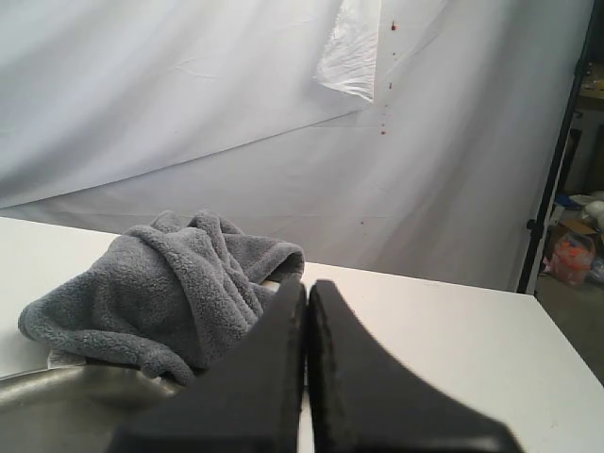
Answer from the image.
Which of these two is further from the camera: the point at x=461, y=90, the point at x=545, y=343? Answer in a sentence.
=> The point at x=461, y=90 is farther.
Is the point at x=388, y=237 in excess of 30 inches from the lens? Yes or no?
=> Yes
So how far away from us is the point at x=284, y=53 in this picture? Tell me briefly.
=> About 45.2 inches.
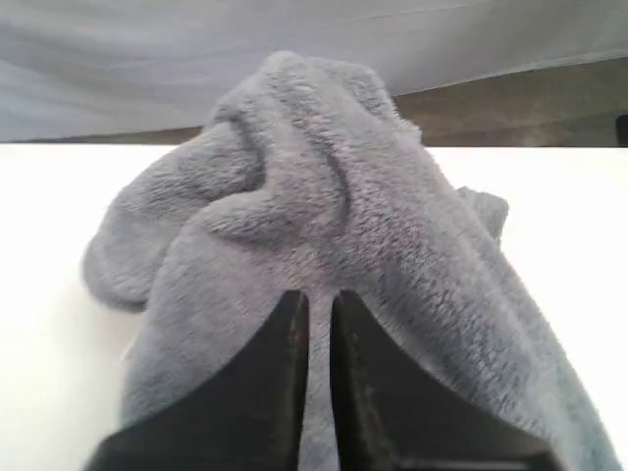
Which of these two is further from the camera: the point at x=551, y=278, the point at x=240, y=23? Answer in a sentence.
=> The point at x=240, y=23 is farther.
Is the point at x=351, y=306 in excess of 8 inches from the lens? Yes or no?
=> No
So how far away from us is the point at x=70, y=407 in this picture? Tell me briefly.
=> About 11.5 inches.
